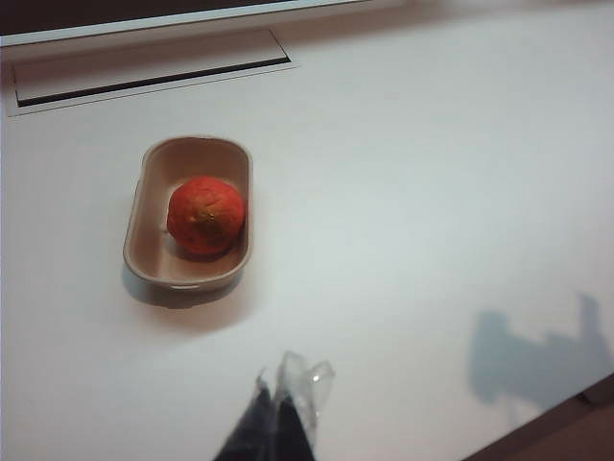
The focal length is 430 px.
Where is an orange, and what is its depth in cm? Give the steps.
Pixel: (205, 214)
Edge pixels: (176, 240), (239, 193)
Size in pixels = √((239 - 176)² + (240 - 193)²) = 79 px
True size ≈ 7.4 cm
Distance from the camera = focal length · true size / size in pixels = 430 · 7.4 / 79 = 40.3 cm
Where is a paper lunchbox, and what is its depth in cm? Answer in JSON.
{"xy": [145, 226], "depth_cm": 42.8}
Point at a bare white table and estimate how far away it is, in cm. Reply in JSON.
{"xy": [432, 192], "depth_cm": 53.7}
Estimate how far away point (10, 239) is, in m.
0.436
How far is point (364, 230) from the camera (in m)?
0.491
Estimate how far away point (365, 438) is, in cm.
36.2
